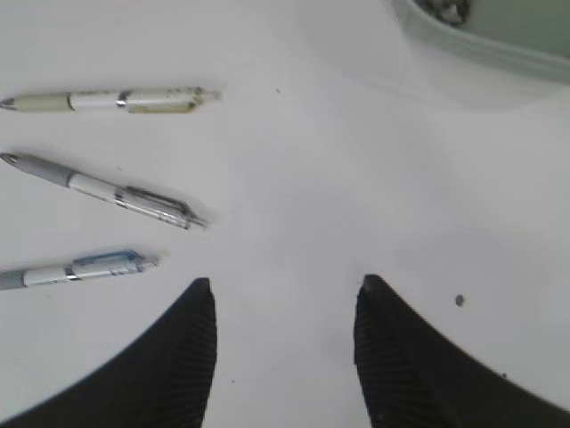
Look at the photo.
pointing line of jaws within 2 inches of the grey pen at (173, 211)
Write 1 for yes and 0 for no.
0

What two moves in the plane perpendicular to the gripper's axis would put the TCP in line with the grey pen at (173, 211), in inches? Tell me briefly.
Move the gripper 2.7 inches left and 2.1 inches down.

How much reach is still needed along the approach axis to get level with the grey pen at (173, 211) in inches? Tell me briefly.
6.1 inches in the pointing direction.

